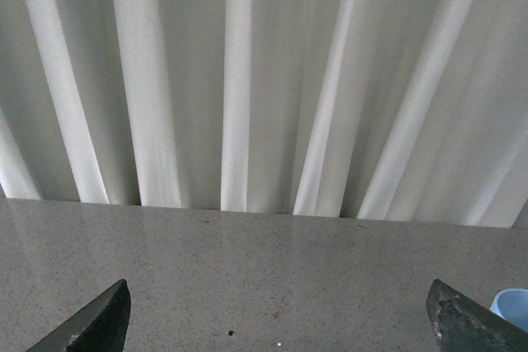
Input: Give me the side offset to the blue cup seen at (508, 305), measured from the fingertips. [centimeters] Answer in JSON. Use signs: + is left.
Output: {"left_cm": -26.5}
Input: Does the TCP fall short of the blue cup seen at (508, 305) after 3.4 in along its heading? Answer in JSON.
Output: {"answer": true}
